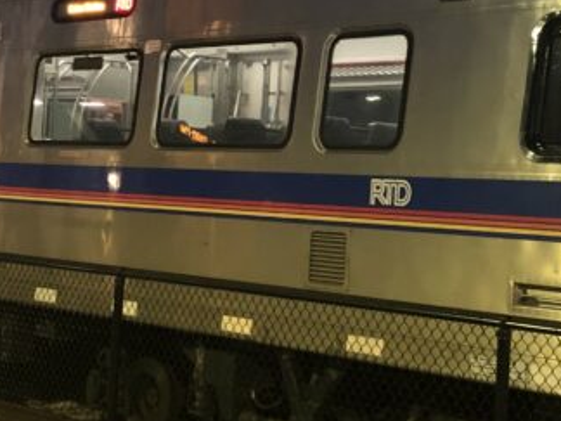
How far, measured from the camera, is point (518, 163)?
623cm

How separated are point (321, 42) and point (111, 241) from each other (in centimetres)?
221

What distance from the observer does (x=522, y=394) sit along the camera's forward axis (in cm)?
660

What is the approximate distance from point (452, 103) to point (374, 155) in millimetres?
558

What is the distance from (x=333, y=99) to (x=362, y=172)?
20.3 inches

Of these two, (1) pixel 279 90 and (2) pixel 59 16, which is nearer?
(1) pixel 279 90

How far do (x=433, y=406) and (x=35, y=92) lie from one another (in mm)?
4098

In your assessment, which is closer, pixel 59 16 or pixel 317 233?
pixel 317 233

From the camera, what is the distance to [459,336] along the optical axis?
640 centimetres

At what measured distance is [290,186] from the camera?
24.2 feet

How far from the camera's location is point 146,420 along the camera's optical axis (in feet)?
29.0

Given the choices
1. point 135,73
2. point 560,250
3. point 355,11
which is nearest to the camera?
point 560,250

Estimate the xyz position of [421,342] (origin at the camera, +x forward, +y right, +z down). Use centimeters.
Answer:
(655, 70, 66)

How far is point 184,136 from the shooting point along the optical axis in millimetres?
8126

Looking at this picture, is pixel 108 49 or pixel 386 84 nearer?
pixel 386 84

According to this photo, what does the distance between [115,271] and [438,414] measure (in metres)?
1.82

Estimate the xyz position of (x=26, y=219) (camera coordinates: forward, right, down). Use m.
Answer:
(9.42, -1.81, 0.06)

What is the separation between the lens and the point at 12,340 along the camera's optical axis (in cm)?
987

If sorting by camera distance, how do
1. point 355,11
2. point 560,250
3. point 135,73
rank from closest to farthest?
point 560,250 → point 355,11 → point 135,73

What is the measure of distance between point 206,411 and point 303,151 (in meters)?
1.92

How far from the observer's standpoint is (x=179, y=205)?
26.6ft

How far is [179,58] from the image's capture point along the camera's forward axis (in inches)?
323

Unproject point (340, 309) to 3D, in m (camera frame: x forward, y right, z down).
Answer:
(7.09, 0.32, 0.53)
